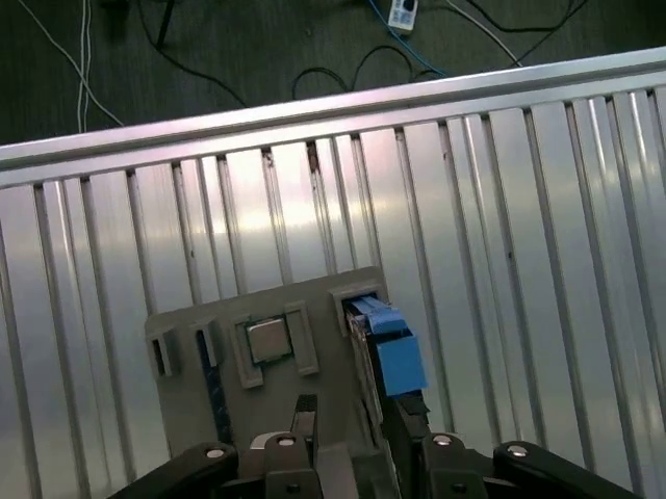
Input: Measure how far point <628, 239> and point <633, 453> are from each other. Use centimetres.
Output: 19.4 cm
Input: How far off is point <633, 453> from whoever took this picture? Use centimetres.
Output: 37.0 cm
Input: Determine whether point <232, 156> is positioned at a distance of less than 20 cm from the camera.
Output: no
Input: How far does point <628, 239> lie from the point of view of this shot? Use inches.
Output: 14.7 in
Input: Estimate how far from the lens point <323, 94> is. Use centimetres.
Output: 122.1 cm
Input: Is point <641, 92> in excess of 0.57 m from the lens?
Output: no
